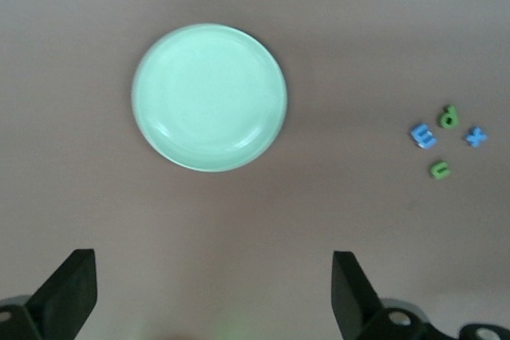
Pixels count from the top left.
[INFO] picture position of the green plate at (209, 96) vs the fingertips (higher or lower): higher
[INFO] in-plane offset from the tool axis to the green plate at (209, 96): left 1.2 inches; up 2.5 inches
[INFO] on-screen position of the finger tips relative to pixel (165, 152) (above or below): below
